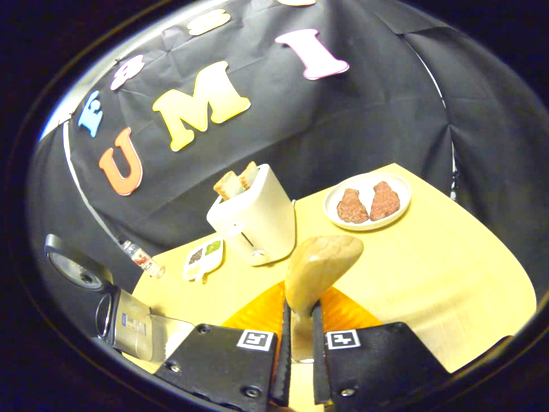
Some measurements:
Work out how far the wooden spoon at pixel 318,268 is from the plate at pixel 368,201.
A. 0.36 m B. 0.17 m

A

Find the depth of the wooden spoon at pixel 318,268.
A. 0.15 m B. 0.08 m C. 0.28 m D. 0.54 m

B

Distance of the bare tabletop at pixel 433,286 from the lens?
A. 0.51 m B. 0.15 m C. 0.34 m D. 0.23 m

B

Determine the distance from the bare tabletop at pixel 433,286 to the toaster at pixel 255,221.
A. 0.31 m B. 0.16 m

A

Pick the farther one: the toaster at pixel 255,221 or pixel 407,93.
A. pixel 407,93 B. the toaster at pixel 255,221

A

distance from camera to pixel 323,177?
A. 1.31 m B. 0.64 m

B

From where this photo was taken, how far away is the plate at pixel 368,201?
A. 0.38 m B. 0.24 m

A

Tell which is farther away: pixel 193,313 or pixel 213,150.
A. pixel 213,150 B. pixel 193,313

A

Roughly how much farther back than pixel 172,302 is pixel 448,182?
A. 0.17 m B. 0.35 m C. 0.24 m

A

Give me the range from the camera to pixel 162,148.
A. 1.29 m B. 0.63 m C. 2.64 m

B

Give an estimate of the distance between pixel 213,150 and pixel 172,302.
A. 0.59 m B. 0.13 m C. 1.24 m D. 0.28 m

A

